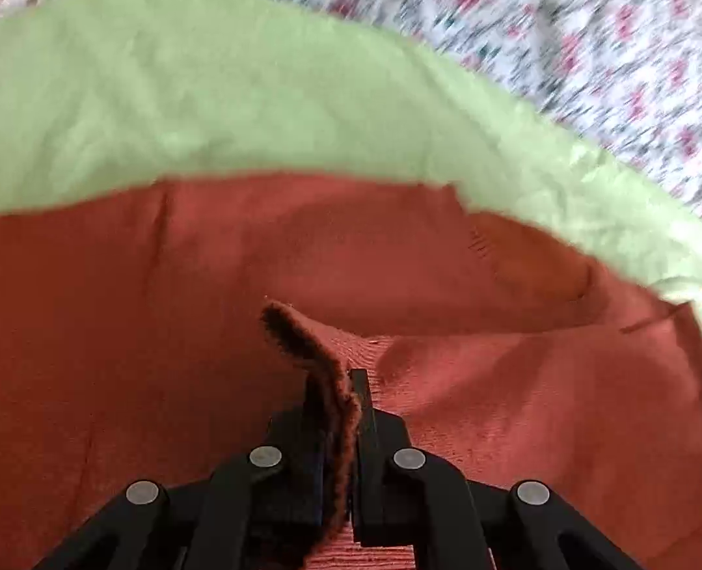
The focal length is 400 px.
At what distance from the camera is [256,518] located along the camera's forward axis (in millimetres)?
65

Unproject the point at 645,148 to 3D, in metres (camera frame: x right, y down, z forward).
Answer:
(0.430, -0.193, 0.444)

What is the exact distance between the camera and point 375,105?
0.995ft

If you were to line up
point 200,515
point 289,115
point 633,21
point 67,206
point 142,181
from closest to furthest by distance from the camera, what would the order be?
point 200,515 → point 67,206 → point 142,181 → point 289,115 → point 633,21

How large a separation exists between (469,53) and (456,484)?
1.420 feet

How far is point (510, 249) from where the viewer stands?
24.5cm

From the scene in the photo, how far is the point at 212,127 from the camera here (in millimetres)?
236

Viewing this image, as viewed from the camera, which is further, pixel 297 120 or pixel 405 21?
pixel 405 21

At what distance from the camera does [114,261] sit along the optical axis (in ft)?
0.475

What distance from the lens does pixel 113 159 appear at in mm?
195

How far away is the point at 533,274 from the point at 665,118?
45.1 cm

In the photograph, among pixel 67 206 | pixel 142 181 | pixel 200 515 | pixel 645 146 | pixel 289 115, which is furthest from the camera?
pixel 645 146

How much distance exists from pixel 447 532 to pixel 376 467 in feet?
0.080

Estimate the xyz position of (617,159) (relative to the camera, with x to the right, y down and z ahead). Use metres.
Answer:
(0.366, -0.169, 0.445)

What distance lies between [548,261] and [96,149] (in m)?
0.297

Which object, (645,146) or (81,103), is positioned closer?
(81,103)

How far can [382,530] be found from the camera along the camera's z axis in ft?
0.214

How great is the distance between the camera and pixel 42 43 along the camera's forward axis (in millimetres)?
208

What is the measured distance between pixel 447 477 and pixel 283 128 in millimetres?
244

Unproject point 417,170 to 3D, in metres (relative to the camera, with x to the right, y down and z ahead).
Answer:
(0.050, -0.085, 0.289)

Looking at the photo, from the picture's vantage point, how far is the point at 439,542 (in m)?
0.055

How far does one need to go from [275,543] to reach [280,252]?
5.17 inches

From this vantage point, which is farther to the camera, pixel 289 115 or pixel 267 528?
pixel 289 115
